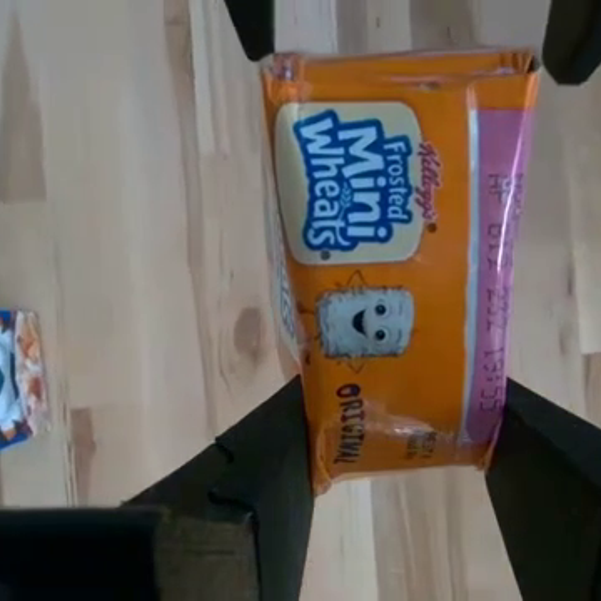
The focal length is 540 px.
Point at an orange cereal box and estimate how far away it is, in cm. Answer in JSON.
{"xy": [398, 127], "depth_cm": 7.5}
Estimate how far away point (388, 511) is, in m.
0.325
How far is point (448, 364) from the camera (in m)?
0.083
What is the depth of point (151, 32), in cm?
32.7
